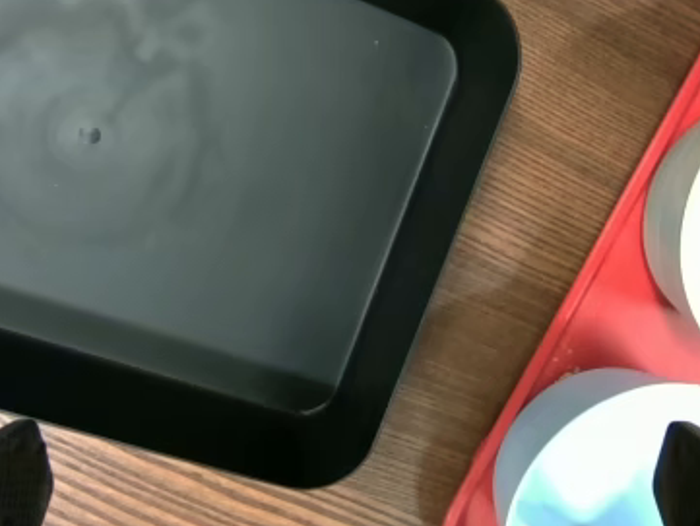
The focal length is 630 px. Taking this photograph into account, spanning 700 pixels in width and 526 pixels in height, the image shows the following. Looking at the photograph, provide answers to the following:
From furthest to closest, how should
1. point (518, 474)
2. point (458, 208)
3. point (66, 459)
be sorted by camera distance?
point (66, 459) > point (518, 474) > point (458, 208)

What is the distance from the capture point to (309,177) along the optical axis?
247mm

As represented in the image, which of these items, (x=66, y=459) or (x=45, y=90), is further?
(x=66, y=459)

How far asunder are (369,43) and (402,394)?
0.480ft

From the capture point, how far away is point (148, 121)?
235 millimetres

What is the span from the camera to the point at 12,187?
235 millimetres

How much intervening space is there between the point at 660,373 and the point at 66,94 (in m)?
0.275

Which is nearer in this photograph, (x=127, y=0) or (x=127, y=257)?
(x=127, y=0)

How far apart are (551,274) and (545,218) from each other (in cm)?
2.5

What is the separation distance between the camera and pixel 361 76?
240mm

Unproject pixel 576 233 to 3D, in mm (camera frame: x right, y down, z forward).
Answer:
(97, -13, 268)

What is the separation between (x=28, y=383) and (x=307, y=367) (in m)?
0.104

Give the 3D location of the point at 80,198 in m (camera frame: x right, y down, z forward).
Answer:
(-0.102, -0.024, 0.239)

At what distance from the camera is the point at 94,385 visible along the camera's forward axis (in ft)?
0.793

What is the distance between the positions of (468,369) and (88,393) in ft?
0.504

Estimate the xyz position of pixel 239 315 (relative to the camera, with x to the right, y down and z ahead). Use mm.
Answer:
(-44, 21, 256)

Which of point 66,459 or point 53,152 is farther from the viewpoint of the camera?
point 66,459

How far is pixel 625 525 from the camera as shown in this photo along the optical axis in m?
0.295

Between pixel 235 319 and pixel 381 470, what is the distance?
9.4 centimetres

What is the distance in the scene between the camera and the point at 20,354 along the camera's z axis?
243 mm

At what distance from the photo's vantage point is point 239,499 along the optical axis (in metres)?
0.276

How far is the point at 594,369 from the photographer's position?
275mm

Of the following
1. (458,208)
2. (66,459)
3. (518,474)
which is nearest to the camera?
(458,208)
